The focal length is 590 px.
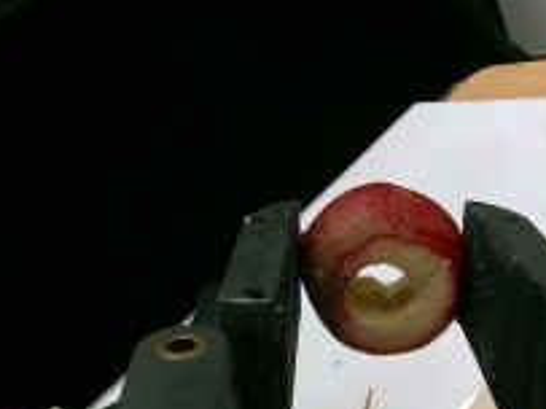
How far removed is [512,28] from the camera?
5.596 feet

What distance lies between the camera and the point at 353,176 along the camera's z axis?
59.2 cm

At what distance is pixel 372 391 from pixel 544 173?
7.80 inches

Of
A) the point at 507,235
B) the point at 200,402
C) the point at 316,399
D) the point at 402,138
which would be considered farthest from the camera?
the point at 402,138

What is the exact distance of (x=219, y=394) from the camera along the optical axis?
0.200 feet

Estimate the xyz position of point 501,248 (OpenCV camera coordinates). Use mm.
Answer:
(33, 6, 80)

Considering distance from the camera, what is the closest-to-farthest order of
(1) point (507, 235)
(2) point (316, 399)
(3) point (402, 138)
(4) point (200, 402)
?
(4) point (200, 402) → (1) point (507, 235) → (2) point (316, 399) → (3) point (402, 138)

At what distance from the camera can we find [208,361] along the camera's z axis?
66 mm

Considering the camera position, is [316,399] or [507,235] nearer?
[507,235]

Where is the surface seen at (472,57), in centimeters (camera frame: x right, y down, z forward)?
(54.5, -40.0, 155.3)

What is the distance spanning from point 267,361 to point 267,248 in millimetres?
19

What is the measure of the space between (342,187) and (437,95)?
1116 millimetres

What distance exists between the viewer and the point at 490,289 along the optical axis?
83 millimetres

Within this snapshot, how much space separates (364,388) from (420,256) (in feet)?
0.920

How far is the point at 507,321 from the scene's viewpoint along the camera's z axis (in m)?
0.077

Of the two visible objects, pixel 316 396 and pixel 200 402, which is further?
pixel 316 396

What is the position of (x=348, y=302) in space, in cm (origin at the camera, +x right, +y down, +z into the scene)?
(1.2, 1.5, 8.9)

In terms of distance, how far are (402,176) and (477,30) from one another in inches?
44.63

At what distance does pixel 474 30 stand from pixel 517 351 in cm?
157.8

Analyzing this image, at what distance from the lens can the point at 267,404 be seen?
2.87 inches

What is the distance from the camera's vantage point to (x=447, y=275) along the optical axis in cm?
8.8

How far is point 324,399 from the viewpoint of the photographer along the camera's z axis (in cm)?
36.2

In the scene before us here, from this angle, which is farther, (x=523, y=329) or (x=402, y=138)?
(x=402, y=138)
